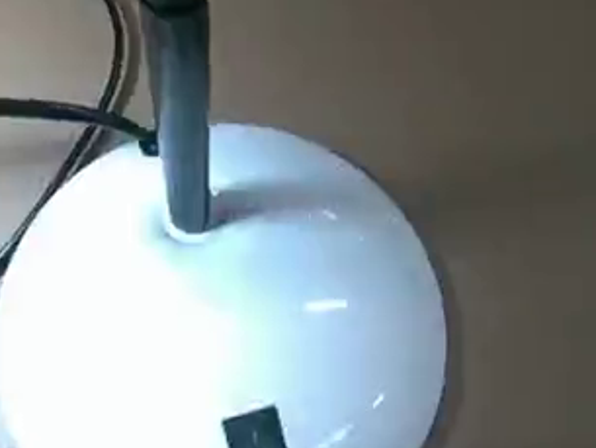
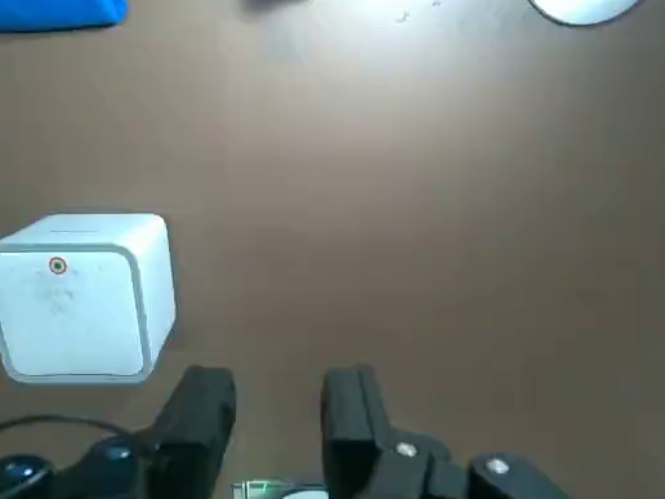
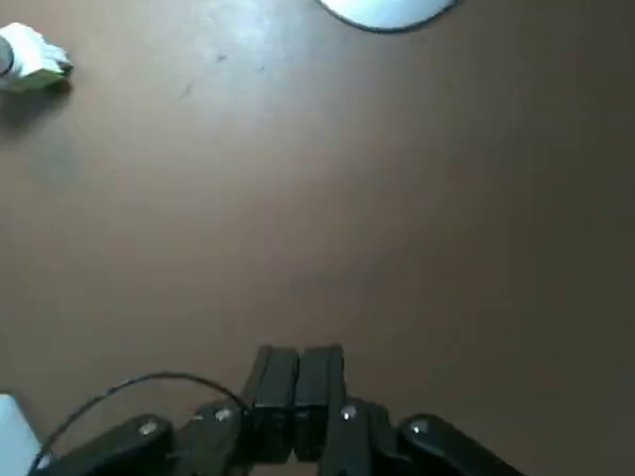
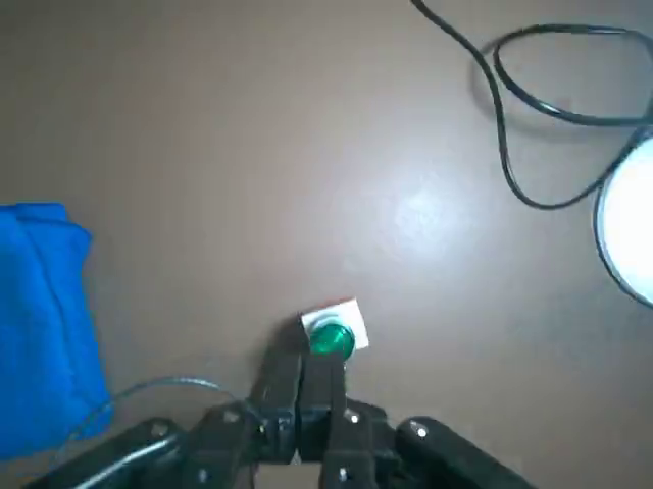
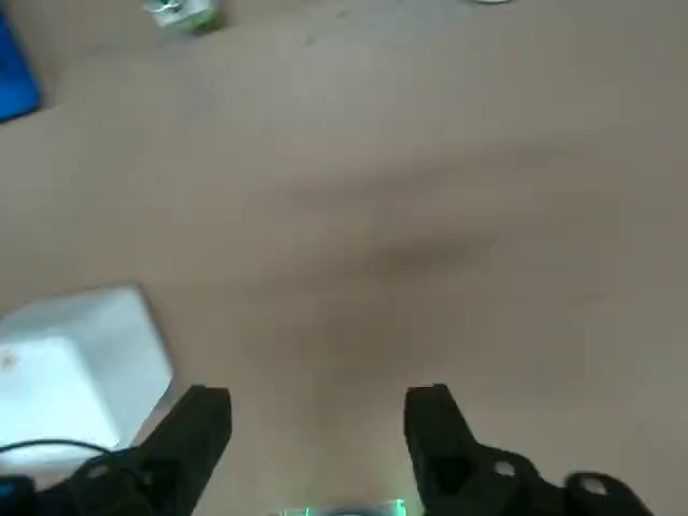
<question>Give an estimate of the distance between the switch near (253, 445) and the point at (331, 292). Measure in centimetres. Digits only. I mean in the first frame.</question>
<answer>5.6</answer>
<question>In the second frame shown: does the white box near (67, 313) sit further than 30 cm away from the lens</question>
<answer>Yes.</answer>
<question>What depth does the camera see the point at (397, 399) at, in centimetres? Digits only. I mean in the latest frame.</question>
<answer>51.4</answer>
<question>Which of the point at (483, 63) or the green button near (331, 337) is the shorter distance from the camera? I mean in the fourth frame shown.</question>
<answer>green button near (331, 337)</answer>
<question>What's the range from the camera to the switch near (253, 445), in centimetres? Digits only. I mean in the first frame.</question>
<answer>19.8</answer>
